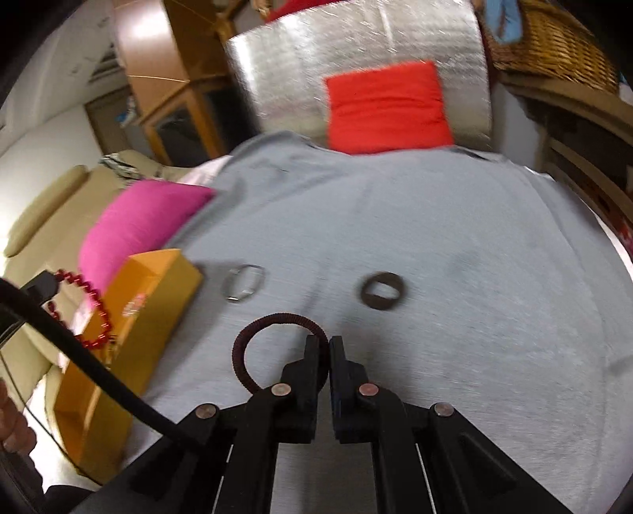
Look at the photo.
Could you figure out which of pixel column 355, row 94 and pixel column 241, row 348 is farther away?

Pixel column 355, row 94 is more distant.

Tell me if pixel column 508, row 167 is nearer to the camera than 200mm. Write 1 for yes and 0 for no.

0

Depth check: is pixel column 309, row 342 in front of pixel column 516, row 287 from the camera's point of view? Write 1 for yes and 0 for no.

1

